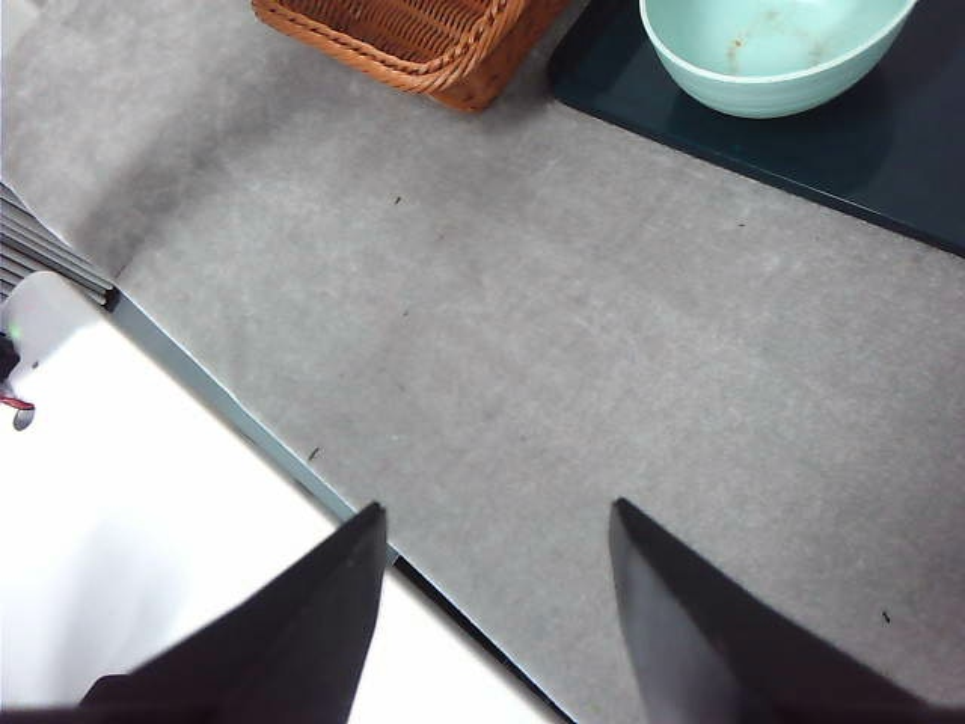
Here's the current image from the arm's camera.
How far does the hand need to go straight ahead to be even with the bowl located at (769, 52)? Answer: 28.2 cm.
Sideways and up-down adjustment to point the claw at the bowl located at (769, 52)? Answer: Right by 14.2 cm, up by 9.3 cm.
